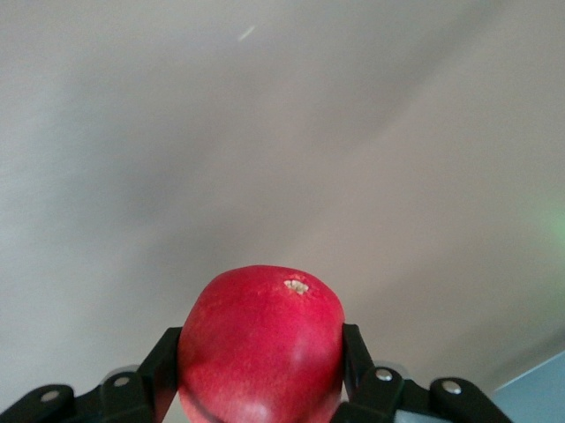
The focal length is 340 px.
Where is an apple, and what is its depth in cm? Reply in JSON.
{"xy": [259, 360], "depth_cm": 10.9}
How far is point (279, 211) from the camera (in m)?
0.33
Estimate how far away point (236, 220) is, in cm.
32.5
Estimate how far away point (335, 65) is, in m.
0.26
